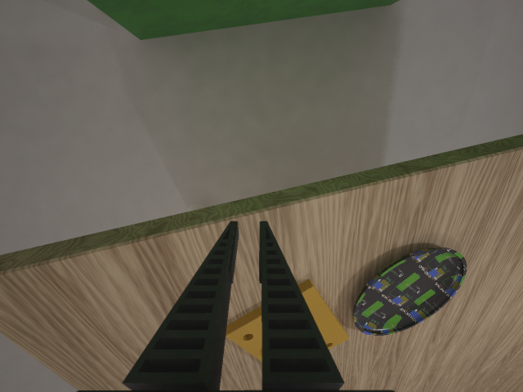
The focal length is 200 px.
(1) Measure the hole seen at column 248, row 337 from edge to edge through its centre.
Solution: roughly 1.2 centimeters
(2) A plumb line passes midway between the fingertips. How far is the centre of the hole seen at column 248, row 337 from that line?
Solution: roughly 16.7 centimeters
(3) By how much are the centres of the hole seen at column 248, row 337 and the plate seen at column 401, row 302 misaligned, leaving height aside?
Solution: roughly 20.8 centimeters
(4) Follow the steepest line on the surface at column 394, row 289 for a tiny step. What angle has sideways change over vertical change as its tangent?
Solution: roughly 90 deg
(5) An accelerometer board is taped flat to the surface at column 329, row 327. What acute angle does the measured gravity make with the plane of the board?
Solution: roughly 90 deg
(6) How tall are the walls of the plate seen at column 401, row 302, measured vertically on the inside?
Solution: roughly 0.9 centimeters
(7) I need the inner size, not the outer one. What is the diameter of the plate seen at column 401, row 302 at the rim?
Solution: roughly 14.8 centimeters
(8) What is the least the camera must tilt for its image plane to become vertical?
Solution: roughly 62 deg
